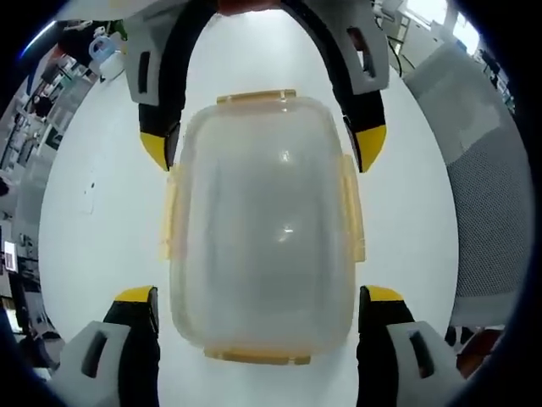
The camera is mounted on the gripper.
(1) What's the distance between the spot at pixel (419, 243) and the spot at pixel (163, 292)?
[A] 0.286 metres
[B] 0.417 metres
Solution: A
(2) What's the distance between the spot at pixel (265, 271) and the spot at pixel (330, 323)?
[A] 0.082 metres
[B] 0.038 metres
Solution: A
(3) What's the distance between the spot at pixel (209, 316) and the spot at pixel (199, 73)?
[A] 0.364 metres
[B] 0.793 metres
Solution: A
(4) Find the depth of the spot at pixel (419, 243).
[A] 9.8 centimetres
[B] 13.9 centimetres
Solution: B
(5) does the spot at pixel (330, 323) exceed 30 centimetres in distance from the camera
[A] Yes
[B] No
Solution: B
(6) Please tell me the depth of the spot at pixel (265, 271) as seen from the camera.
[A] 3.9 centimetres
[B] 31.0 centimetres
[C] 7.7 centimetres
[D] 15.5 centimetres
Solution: D
